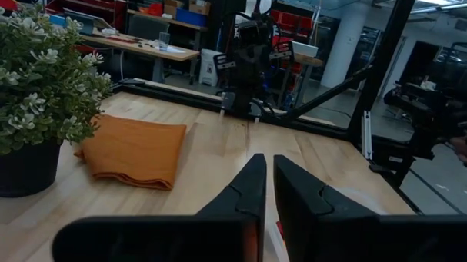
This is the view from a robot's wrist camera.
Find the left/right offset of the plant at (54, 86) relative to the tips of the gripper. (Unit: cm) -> 20.6 cm left
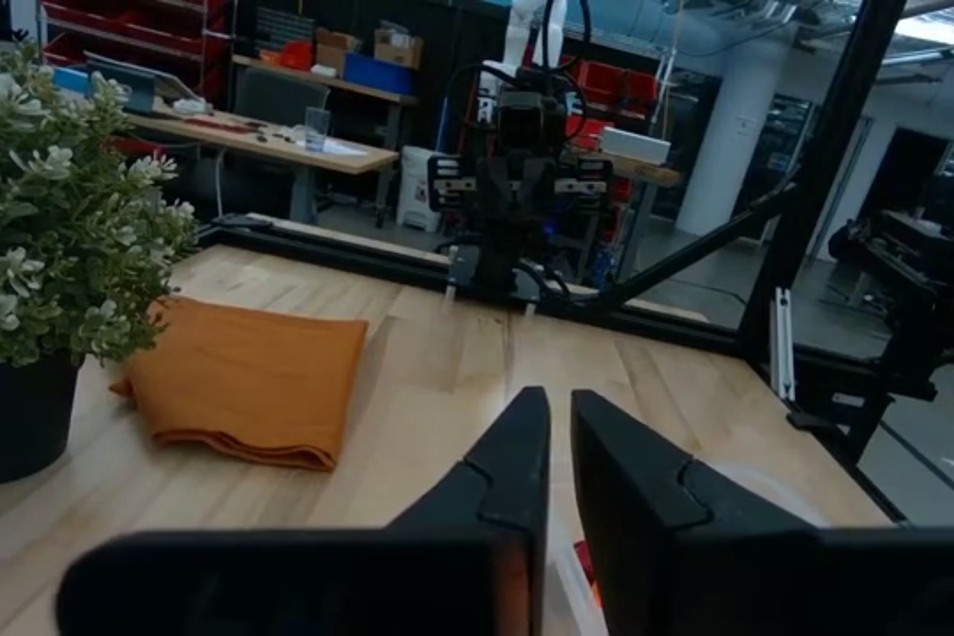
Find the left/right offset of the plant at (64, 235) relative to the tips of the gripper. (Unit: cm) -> 20.6 cm left
